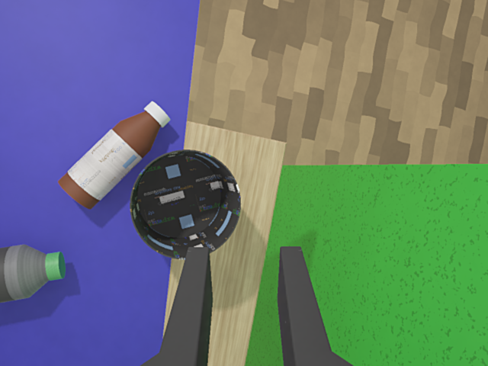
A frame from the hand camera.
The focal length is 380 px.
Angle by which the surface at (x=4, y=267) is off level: 26°
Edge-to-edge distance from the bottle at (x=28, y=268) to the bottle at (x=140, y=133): 57 mm
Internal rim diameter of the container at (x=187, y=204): 108 mm
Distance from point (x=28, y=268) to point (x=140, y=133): 185 mm
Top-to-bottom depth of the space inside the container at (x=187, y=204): 102 mm
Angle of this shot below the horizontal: 76°
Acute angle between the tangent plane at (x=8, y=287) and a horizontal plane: 18°
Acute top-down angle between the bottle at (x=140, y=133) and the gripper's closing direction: 45°
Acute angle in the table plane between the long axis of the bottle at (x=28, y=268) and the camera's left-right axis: 7°
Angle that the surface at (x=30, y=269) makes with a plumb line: 53°
